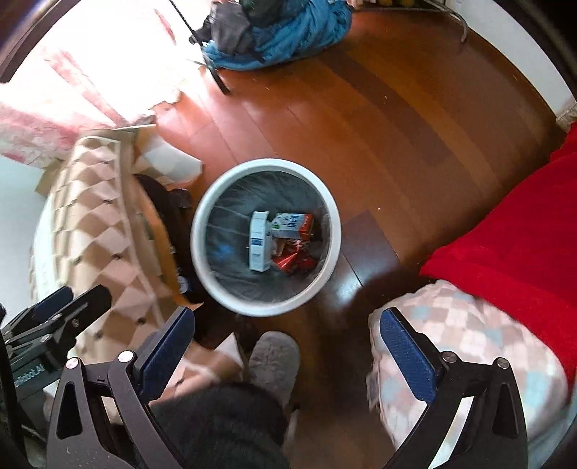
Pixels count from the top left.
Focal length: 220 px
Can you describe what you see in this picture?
I see a round white bin with a few small packages inside, standing on a dark wooden floor between patterned fabrics, with my gripper's jaws at the bottom of the view.

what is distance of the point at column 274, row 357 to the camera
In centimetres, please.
51.9

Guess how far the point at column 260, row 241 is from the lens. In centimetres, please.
49.0

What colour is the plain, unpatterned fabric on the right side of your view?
Bright red

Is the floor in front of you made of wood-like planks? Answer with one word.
Yes

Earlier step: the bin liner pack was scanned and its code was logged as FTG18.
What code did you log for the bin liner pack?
The code logged for the bin liner pack was FTG18.

